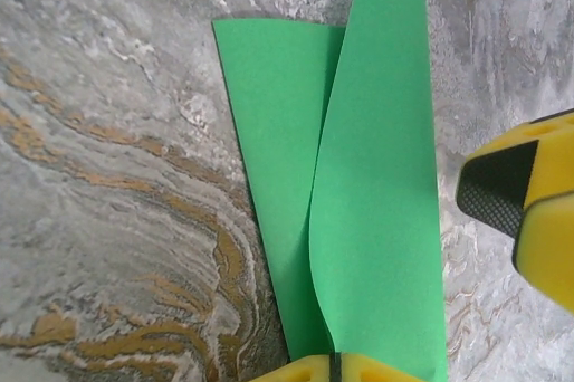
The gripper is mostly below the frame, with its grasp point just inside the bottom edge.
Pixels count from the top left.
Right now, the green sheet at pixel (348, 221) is 1.4 inches from the gripper tips.
